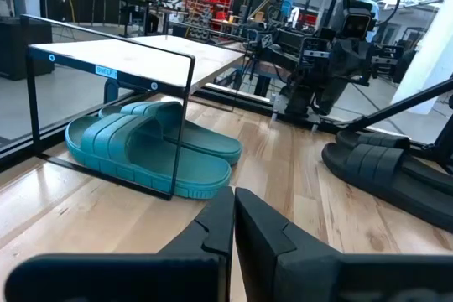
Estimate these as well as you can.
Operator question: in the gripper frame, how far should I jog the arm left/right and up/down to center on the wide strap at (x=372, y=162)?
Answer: right 25.9 centimetres, down 11.5 centimetres
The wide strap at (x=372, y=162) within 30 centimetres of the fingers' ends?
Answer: no
